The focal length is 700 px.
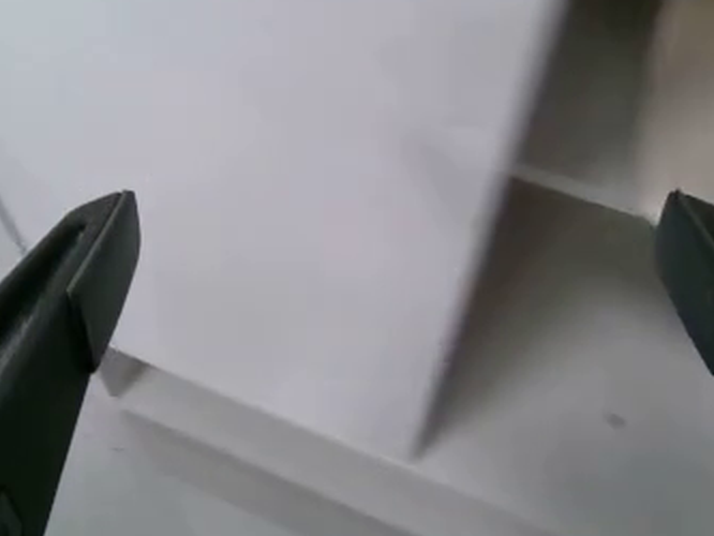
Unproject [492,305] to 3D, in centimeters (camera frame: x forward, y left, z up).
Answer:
(53.1, -10.1, -2.8)

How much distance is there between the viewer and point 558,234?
1.838 feet

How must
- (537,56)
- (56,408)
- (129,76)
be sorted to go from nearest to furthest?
(56,408) → (537,56) → (129,76)

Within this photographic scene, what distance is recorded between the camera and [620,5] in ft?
1.258

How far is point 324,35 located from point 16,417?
0.167 metres

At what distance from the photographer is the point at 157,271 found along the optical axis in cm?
39.3

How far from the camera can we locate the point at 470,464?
0.469 meters

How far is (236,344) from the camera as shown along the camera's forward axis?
426 millimetres

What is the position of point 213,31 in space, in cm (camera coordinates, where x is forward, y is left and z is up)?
(23.6, 4.9, 8.1)

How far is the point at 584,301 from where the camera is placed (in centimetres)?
52.9

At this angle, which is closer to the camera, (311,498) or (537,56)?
(537,56)

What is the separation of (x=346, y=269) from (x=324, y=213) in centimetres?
3.7

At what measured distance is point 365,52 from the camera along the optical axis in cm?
21.9

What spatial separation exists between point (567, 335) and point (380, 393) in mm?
182

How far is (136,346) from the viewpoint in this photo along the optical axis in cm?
49.5

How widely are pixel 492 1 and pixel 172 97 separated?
137mm

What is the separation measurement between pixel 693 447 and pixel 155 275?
0.367 metres

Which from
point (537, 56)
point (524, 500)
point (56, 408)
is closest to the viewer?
point (56, 408)

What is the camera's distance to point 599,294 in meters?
0.532

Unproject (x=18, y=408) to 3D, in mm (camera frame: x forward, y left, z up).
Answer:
(85, 41, -17)

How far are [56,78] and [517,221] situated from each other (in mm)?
383

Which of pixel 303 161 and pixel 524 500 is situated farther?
pixel 524 500

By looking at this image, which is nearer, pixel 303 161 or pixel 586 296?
pixel 303 161
